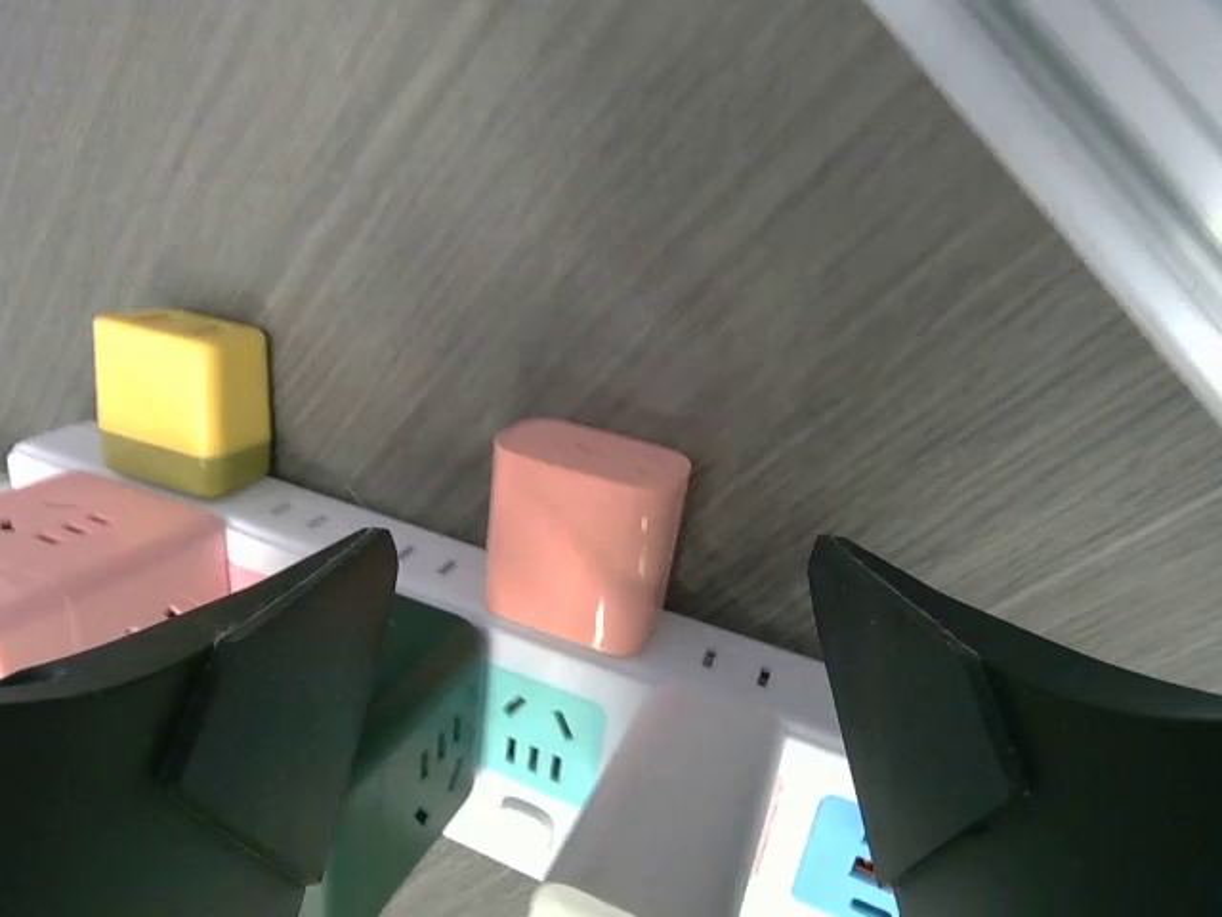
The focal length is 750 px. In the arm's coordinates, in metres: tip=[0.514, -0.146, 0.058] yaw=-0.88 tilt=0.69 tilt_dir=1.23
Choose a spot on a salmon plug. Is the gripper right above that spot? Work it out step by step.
Salmon plug: at (587, 535)
Going straight down, the gripper lands at: (613, 534)
Error right in the image ≈ -0.006 m
Error up in the image ≈ -0.001 m
Image right, in the arm's axes = (cos(yaw), sin(yaw)) = (cos(-0.88), sin(-0.88)) = (0.637, -0.771)
Image up, in the arm's axes = (-sin(yaw), cos(yaw)) = (0.771, 0.637)
Move = error right * image right + error up * image up = -0.006 * (0.637, -0.771) + (-0.001) * (0.771, 0.637) = (-0.005, 0.004) m
New position = tip + move = (0.514, -0.146) + (-0.005, 0.004) = (0.509, -0.142) m
Length of the move = sqrt((-0.005)^2 + 0.004^2) = 0.006 m
Lined up (within 0.02 m)? 0.006 < 0.02, so yes
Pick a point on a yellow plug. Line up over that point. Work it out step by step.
Yellow plug: at (182, 402)
Going straight down, the gripper lands at: (613, 534)
Error right in the image ≈ -0.122 m
Error up in the image ≈ 0.018 m
Image right, in the arm's axes = (cos(yaw), sin(yaw)) = (cos(-0.88), sin(-0.88)) = (0.637, -0.771)
Image up, in the arm's axes = (-sin(yaw), cos(yaw)) = (0.771, 0.637)
Move = error right * image right + error up * image up = -0.122 * (0.637, -0.771) + 0.018 * (0.771, 0.637) = (-0.064, 0.106) m
New position = tip + move = (0.514, -0.146) + (-0.064, 0.106) = (0.450, -0.040) m
Length of the move = sqrt((-0.064)^2 + 0.106^2) = 0.124 m
Lined up already (within 0.02 m)? 0.124 >= 0.02, so no
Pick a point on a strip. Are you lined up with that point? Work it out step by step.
Strip: at (802, 669)
Going straight down, the gripper lands at: (613, 534)
Error right in the image ≈ 0.038 m
Error up in the image ≈ -0.035 m
Image right, in the arm's axes = (cos(yaw), sin(yaw)) = (cos(-0.88), sin(-0.88)) = (0.637, -0.771)
Image up, in the arm's axes = (-sin(yaw), cos(yaw)) = (0.771, 0.637)
Move = error right * image right + error up * image up = 0.038 * (0.637, -0.771) + (-0.035) * (0.771, 0.637) = (-0.003, -0.052) m
New position = tip + move = (0.514, -0.146) + (-0.003, -0.052) = (0.511, -0.198) m
Length of the move = sqrt((-0.003)^2 + (-0.052)^2) = 0.052 m
Lined up (within 0.02 m)? 0.052 >= 0.02, so no
